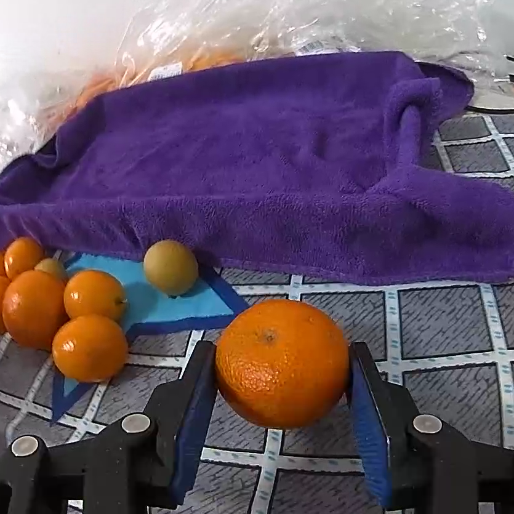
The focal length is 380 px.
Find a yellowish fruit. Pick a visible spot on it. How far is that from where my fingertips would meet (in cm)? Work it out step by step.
Where the fingertips would meet: pixel (285, 359), depth ≈ 12.9 cm
Yellowish fruit: pixel (169, 262), depth ≈ 17.3 cm
Ahead = object depth − fingertip depth = 17.3 − 12.9 = 4.4 cm
Right of the fingertips ≈ -5.4 cm
Down from the fingertips ≈ -3.3 cm
Total distance = √(ahead² + right² + down²) = √(4.4² + (-5.4)² + (-3.3)²) = 7.7 cm
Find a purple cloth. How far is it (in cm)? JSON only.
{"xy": [279, 165], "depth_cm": 23.1}
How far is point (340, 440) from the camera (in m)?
0.118
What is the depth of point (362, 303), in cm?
15.8
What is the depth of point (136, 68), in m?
0.403
